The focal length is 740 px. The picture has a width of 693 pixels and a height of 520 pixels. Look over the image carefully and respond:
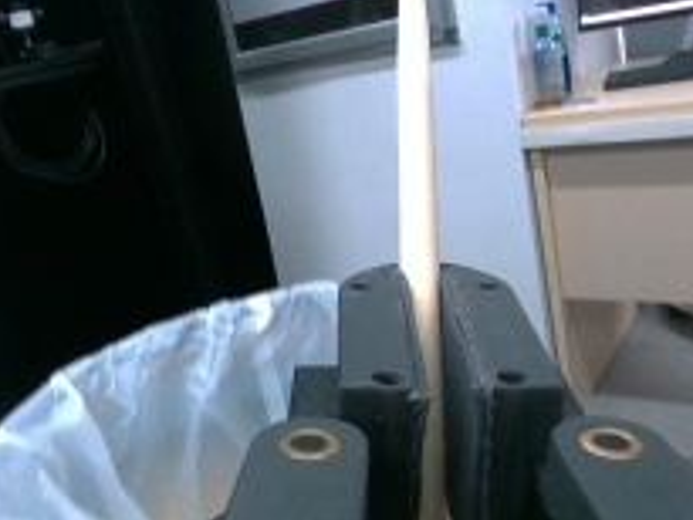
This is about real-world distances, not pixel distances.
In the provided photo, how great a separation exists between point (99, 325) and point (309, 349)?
4.629 ft

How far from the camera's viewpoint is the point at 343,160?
1.800 metres

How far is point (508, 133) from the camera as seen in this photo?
153.2 cm

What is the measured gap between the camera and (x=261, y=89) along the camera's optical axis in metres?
1.853

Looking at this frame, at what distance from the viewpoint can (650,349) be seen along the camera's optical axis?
192.9 cm

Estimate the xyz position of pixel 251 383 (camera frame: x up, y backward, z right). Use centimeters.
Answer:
(-6.9, -41.1, -5.3)

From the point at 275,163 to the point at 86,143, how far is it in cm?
48.4

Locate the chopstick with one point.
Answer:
(414, 130)

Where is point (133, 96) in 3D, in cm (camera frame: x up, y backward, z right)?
(36.9, -167.2, -47.9)

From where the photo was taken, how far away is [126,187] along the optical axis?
5.716 ft

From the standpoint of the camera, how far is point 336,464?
0.228 feet

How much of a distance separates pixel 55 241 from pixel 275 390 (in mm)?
1339

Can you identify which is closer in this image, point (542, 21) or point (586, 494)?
point (586, 494)

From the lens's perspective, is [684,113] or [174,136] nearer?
[684,113]

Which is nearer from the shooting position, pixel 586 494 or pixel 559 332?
pixel 586 494

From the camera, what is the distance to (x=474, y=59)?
1511 mm

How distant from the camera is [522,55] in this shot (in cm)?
150.1

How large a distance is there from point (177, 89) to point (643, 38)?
121.0 cm
